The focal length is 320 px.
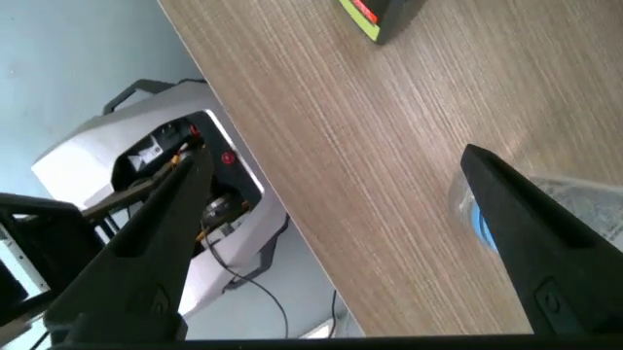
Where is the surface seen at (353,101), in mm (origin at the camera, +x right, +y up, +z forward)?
(34, 55, 244)

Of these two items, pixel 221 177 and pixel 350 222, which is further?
pixel 221 177

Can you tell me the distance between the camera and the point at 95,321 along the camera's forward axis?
5.9 cm

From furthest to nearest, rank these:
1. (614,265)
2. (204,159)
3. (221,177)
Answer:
1. (221,177)
2. (204,159)
3. (614,265)

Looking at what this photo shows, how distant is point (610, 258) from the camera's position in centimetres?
6.8

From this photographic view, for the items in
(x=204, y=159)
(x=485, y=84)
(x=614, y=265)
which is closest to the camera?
(x=614, y=265)

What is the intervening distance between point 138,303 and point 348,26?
230 millimetres

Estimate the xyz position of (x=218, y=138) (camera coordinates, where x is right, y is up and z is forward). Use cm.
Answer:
(-23.2, 8.9, 80.9)

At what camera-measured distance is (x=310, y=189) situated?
254 mm

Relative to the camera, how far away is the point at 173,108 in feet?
2.628

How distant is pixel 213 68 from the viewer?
9.86 inches

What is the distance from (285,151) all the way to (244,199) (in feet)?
1.971

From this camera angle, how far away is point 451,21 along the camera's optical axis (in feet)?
0.763

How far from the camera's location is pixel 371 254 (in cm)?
25.4

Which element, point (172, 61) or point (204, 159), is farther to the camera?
point (172, 61)

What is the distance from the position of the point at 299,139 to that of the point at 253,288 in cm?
92.4

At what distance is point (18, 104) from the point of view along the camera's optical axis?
3.485 ft

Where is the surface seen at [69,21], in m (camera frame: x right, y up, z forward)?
(-0.784, 0.496, 1.027)

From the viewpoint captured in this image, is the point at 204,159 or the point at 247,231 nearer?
the point at 204,159

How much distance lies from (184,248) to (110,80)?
3.844ft

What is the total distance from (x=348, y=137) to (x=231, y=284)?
0.782 meters

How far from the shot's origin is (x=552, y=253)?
7.3 centimetres

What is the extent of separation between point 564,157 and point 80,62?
1.291 meters
